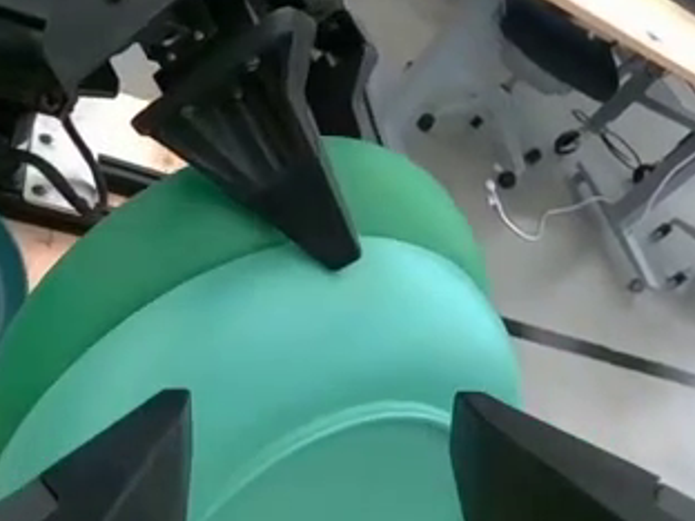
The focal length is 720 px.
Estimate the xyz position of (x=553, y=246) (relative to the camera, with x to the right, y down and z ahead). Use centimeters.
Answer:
(77.5, -5.1, 287.7)

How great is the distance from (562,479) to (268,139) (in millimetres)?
169

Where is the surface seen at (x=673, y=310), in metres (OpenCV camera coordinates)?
(1.299, 0.208, 3.067)

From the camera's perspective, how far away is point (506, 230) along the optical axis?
275.8 centimetres

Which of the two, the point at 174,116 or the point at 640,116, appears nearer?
the point at 174,116

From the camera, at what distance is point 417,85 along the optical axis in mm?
2688

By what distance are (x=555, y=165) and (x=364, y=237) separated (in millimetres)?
3258

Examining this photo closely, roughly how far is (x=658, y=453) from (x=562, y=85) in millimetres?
1287

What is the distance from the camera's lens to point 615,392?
2.429m

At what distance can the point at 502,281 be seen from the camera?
2.507 metres

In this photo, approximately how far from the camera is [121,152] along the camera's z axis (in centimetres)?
56.3

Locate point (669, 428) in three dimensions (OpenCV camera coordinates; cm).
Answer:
(103.7, 55.2, 246.0)

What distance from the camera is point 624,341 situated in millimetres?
2681

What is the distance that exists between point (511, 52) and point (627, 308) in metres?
1.055

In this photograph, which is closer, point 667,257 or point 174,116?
point 174,116

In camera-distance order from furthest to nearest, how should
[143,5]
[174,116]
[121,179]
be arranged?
[121,179], [174,116], [143,5]

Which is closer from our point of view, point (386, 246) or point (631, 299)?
point (386, 246)

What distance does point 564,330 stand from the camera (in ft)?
8.210

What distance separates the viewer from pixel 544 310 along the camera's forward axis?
252.0 cm

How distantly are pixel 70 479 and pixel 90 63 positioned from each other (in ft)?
0.464

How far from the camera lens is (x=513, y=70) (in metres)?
2.747

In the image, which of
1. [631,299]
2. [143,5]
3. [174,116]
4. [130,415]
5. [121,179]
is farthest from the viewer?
[631,299]

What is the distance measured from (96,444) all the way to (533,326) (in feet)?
7.971
